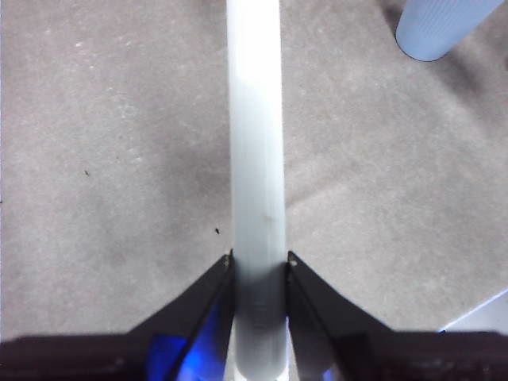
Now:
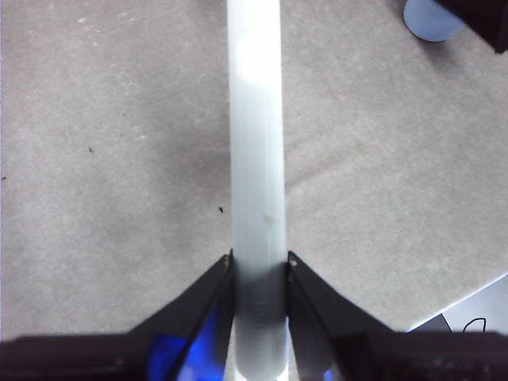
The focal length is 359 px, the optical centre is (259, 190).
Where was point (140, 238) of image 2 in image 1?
[136, 261]
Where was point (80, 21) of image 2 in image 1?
[77, 45]
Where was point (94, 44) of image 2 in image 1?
[91, 67]
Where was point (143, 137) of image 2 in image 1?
[139, 159]
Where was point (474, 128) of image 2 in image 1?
[467, 146]
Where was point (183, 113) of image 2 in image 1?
[179, 135]
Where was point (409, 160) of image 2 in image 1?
[403, 179]
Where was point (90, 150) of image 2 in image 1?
[86, 173]
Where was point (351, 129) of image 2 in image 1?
[345, 149]
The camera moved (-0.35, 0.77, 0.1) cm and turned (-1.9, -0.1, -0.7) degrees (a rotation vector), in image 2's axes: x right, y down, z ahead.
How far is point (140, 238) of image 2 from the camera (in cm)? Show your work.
Match in image 1: (136, 261)
Lens distortion: small
Without the rotation = (136, 261) rotated by (1.9, 0.1, 0.7) degrees = (137, 247)
Parallax in y = 247 - 238 = 9 px, too small to triangulate
Depth by eye: about 29.9 cm
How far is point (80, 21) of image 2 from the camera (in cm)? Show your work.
Match in image 1: (77, 45)
Lens distortion: small
Without the rotation = (77, 45) rotated by (1.9, 0.1, 0.7) degrees = (77, 29)
Parallax in y = 29 - 21 = 8 px, too small to triangulate
Depth by eye: about 35.5 cm
